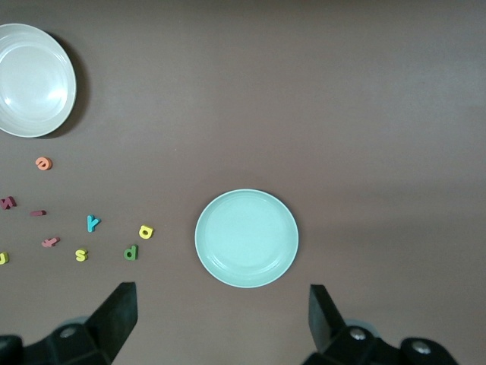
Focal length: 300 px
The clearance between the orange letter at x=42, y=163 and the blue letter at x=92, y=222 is 119 mm.
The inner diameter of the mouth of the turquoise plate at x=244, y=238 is 189 mm.
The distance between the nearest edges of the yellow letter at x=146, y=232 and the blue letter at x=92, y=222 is 83 mm.
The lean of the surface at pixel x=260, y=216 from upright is 87°.
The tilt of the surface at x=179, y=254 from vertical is 90°.
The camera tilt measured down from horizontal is 80°.
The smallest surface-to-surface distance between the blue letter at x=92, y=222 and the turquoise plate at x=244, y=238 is 201 mm.
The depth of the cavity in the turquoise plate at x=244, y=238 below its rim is 18 mm.
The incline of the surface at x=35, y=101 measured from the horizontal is 0°.
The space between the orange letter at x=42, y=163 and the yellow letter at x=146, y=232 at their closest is 214 mm.
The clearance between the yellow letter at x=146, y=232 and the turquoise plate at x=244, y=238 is 91 mm.
